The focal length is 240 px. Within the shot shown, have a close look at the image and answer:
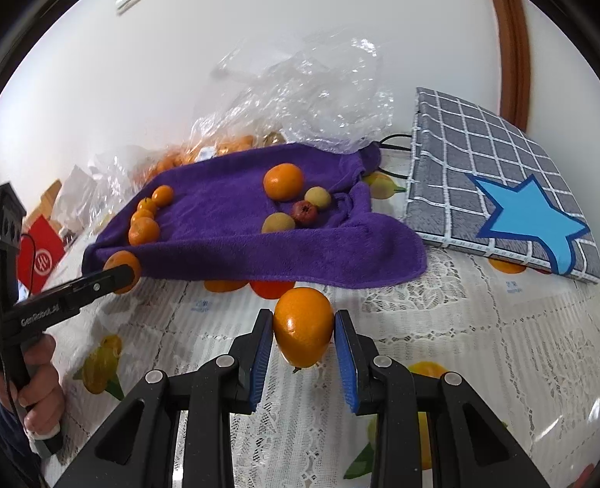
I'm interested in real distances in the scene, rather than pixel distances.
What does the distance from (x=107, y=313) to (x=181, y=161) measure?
0.374 m

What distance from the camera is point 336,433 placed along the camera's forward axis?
90mm

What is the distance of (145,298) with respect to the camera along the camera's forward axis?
188mm

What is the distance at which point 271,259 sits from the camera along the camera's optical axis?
0.168 metres

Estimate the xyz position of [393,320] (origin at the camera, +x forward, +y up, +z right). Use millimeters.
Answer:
(135, -47, 58)

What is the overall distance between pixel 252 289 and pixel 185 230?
0.133 meters

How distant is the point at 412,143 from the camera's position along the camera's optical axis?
0.267m

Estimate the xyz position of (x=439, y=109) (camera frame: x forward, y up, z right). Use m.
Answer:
(0.267, 0.202, 0.205)

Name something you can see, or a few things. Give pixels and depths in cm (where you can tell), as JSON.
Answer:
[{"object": "lace tablecloth", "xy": [434, 321]}, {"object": "red box", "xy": [41, 256]}, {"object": "small red fruit", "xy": [304, 212], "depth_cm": 20.3}, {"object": "blue star", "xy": [511, 194]}, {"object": "smooth orange fruit", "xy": [304, 335], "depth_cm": 10.3}]

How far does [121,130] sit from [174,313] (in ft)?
2.061

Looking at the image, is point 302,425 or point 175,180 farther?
point 175,180

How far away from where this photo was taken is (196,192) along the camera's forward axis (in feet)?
1.082

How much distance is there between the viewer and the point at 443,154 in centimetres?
22.9

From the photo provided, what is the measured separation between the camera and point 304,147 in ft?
0.991

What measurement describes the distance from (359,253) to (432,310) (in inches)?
2.46

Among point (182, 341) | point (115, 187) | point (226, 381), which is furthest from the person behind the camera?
point (115, 187)

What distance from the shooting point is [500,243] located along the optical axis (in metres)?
0.136

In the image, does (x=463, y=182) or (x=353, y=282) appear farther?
(x=463, y=182)
